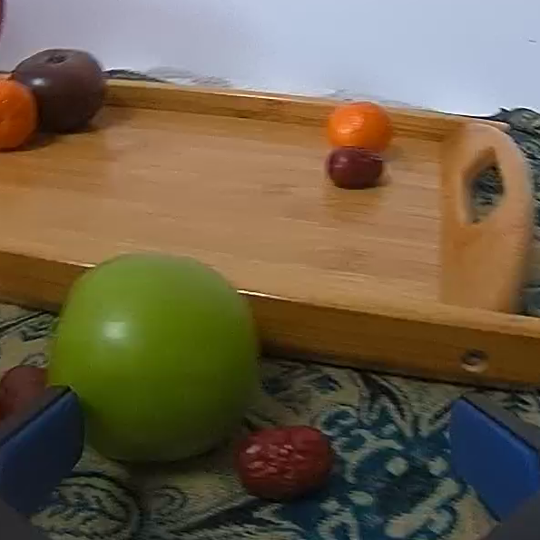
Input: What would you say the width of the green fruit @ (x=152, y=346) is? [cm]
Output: 5.3 centimetres
